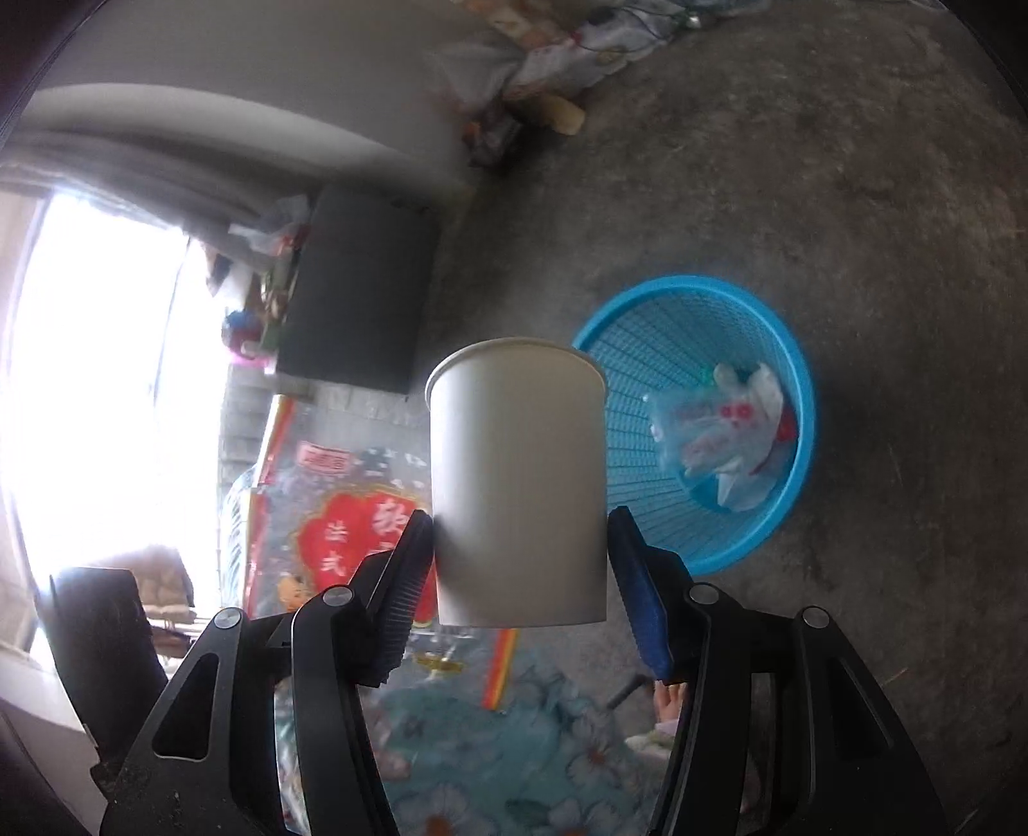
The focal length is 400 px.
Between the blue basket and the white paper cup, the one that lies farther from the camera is the blue basket.
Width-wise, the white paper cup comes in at 48 mm.
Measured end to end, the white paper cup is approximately 74 mm.
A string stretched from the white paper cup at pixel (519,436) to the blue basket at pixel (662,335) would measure 313 mm.
